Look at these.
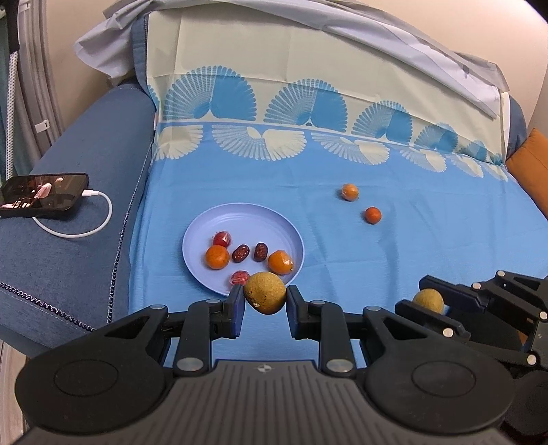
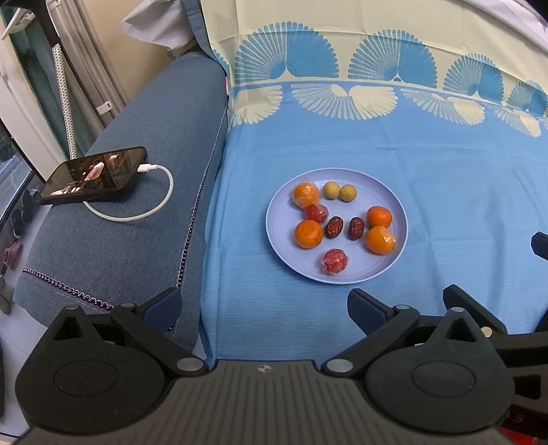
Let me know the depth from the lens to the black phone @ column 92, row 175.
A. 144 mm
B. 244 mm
B.
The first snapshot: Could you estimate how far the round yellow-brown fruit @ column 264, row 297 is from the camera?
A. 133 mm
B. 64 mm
A.
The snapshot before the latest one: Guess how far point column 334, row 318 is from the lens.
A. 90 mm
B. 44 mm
A.
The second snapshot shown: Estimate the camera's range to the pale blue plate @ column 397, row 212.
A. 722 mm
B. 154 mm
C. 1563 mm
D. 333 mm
D.
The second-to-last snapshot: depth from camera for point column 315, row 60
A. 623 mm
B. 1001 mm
A.
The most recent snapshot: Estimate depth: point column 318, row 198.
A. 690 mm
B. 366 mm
B.
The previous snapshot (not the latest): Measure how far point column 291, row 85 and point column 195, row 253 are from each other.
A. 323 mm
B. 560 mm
B.
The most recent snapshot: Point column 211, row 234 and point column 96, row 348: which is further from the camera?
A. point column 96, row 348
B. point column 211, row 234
B.
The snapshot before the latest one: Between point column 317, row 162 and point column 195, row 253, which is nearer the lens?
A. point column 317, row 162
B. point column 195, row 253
B.
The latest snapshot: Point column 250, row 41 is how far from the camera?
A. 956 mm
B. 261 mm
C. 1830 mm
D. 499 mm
D.
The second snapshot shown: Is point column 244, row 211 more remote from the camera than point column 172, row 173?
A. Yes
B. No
A.
